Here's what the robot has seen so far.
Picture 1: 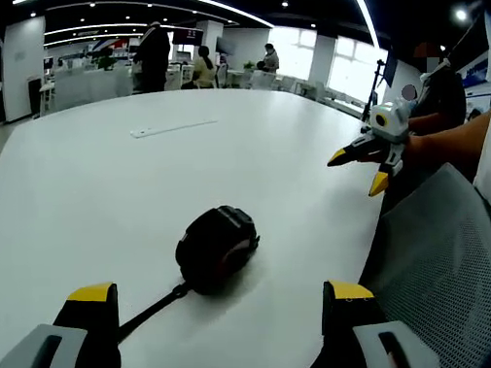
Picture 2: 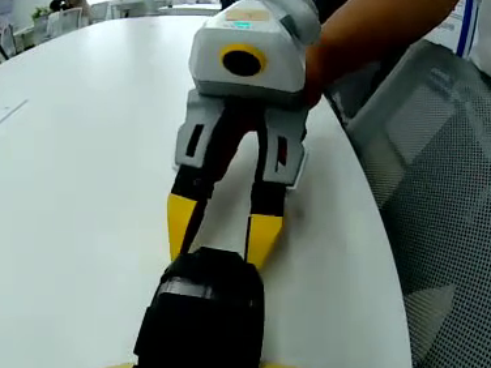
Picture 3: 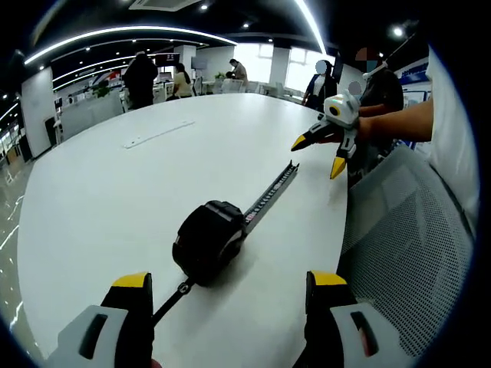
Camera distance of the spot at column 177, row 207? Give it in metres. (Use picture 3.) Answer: 0.257 metres
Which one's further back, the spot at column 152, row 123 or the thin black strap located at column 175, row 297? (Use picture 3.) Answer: the spot at column 152, row 123
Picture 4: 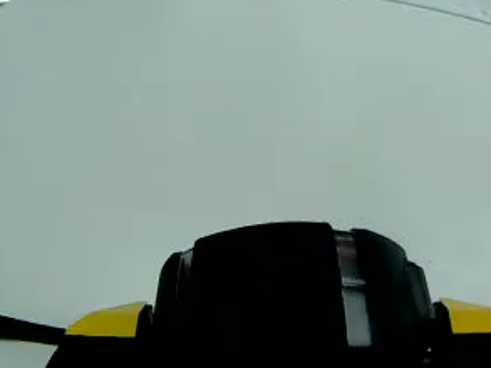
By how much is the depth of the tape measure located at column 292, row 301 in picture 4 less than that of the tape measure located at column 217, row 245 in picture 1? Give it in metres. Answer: 0.102 metres
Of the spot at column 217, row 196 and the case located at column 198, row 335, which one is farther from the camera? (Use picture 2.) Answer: the spot at column 217, row 196
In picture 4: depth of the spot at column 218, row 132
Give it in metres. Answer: 0.223 metres
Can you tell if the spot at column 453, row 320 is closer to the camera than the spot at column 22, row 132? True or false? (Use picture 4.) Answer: true
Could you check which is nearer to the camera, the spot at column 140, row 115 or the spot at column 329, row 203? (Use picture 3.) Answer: the spot at column 329, row 203
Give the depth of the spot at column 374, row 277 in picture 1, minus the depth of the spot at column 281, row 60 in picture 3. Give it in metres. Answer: -3.680 metres
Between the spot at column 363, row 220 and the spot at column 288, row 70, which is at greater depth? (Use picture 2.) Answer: the spot at column 363, row 220
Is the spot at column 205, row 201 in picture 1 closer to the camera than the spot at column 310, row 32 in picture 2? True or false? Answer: false
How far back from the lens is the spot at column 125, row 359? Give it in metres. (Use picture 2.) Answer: 0.134 metres
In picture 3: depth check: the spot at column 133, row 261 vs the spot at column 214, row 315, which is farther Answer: the spot at column 133, row 261
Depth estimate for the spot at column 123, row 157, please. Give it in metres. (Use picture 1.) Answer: 0.395 metres
